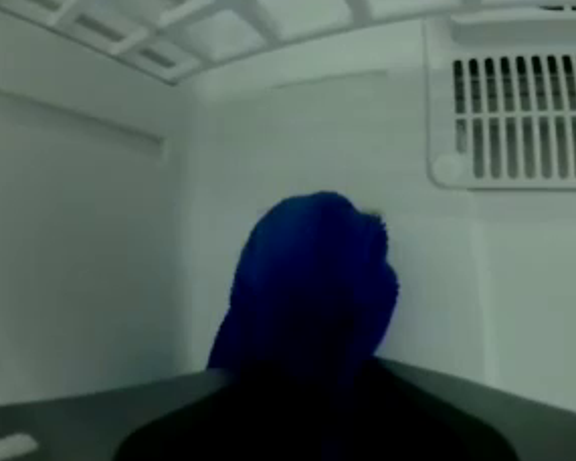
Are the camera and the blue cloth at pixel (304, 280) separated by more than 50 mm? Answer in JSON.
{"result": true}

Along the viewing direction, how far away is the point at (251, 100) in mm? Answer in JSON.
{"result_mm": 144}

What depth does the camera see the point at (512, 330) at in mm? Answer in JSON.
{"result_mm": 86}

